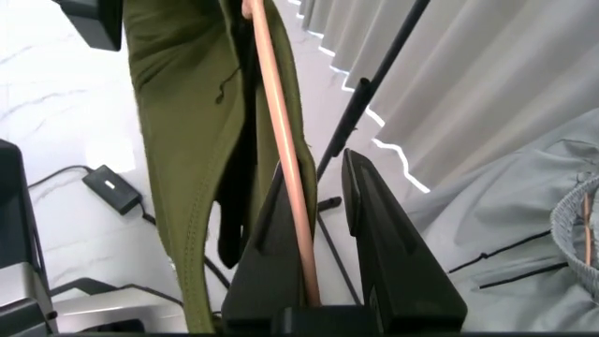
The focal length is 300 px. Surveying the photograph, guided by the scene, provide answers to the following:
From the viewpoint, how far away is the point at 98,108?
1.320 meters

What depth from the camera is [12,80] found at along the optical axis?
1.287 metres

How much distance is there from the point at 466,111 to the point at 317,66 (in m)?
0.925

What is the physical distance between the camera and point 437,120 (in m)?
1.311

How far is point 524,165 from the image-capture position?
1.584 feet

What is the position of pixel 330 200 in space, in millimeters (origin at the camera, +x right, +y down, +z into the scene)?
(142, 144, 1317)

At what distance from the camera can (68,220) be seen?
105.6cm

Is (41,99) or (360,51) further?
(360,51)

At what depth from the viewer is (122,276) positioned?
100.7cm

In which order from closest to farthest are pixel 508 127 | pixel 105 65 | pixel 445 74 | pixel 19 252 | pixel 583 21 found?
1. pixel 19 252
2. pixel 583 21
3. pixel 508 127
4. pixel 445 74
5. pixel 105 65

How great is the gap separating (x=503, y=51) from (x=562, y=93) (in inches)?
8.88

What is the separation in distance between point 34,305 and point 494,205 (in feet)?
2.275

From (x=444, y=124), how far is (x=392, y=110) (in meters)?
0.263

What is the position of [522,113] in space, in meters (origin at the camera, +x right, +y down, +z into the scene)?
(0.724, -0.174, 0.960)

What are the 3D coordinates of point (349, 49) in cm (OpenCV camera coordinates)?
(28.8, -66.8, 169.3)

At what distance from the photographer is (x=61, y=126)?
48.53 inches

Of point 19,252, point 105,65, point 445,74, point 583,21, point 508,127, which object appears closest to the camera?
point 19,252

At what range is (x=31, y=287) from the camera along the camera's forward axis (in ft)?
1.242

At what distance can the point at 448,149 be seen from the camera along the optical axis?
126.3cm

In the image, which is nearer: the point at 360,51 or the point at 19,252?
the point at 19,252

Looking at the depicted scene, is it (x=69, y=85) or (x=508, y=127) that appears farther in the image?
(x=69, y=85)

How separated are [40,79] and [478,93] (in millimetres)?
1832

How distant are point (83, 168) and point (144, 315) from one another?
70.8 cm
